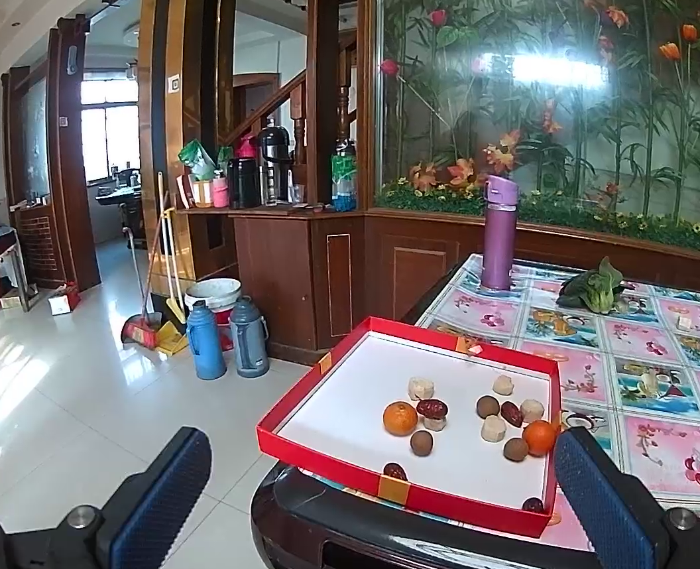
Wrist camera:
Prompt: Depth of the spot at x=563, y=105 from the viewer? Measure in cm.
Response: 133.9 cm

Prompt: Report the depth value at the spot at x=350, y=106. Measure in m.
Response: 1.786 m

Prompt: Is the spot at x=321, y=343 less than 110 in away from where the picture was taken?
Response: yes

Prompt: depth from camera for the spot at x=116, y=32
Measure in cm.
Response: 339.5 cm

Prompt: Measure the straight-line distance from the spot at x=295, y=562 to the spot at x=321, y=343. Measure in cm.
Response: 161.2 cm

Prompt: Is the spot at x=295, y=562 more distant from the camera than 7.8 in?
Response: yes

